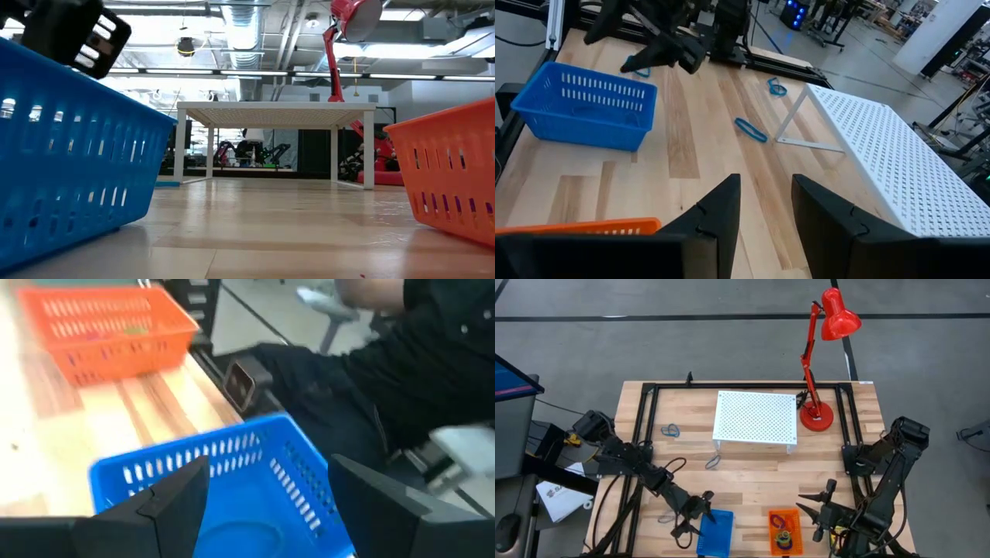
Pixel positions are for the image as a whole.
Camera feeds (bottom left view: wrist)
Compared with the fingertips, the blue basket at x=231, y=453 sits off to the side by 25 millimeters to the left.
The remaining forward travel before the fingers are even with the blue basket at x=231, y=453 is 92 millimeters.
